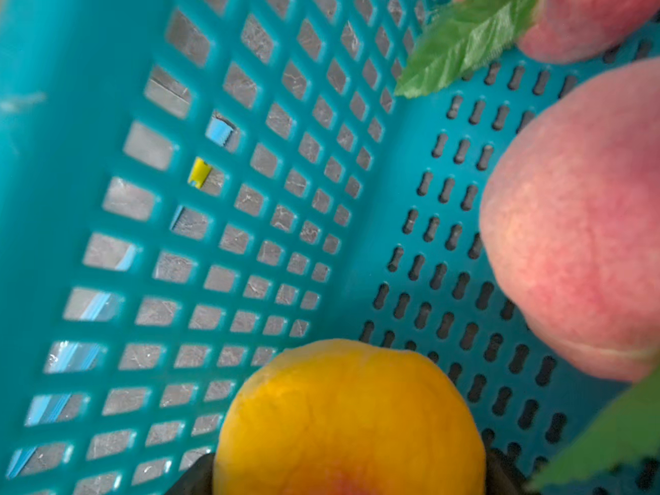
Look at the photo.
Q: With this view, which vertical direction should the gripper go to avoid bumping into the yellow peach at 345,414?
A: down
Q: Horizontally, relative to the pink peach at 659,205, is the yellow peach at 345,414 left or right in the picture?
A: left
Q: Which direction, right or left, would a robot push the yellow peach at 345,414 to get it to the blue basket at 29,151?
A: left
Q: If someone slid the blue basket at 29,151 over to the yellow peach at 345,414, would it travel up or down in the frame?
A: down
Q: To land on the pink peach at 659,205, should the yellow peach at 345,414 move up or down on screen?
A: up
